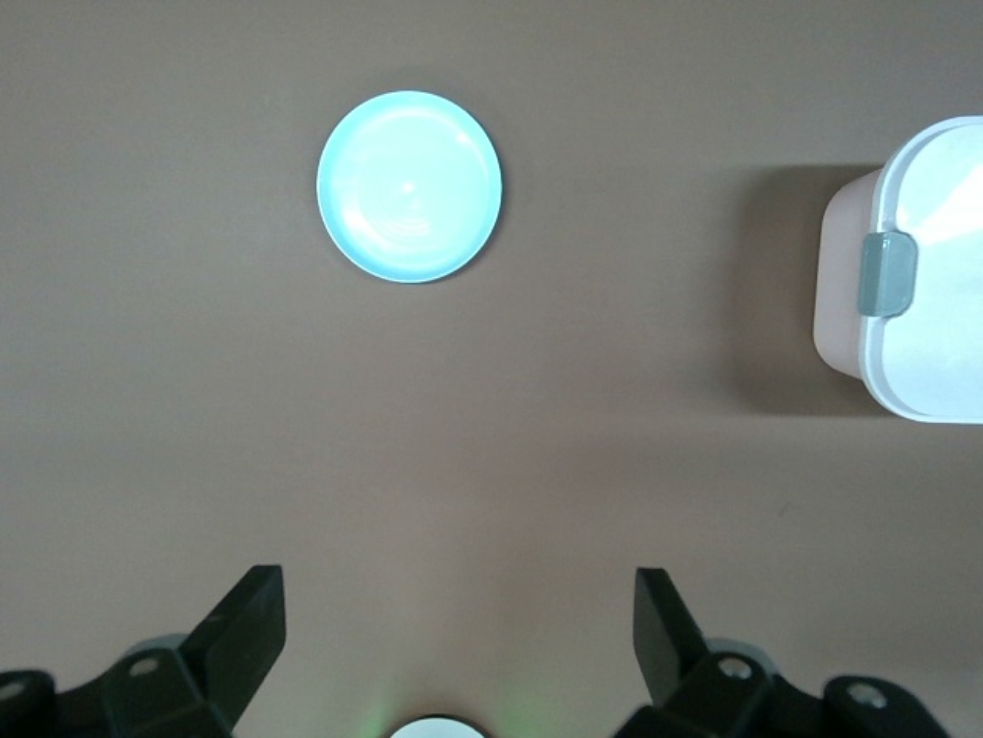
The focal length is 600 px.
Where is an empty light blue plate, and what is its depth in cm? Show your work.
Location: (409, 186)
Opposite edges: (343, 119), (476, 253)
Span in pixels = sqrt((476 - 343)^2 + (253 - 119)^2) = 189 px
Physical span: about 18.6 cm
Distance from the camera = focal length * physical span / span in pixels = 600 * 18.6 / 189 = 59.0 cm
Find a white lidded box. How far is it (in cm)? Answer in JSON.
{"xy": [922, 340], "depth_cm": 46.8}
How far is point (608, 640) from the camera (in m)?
0.685
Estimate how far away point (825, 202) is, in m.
0.602
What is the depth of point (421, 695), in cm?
70.3
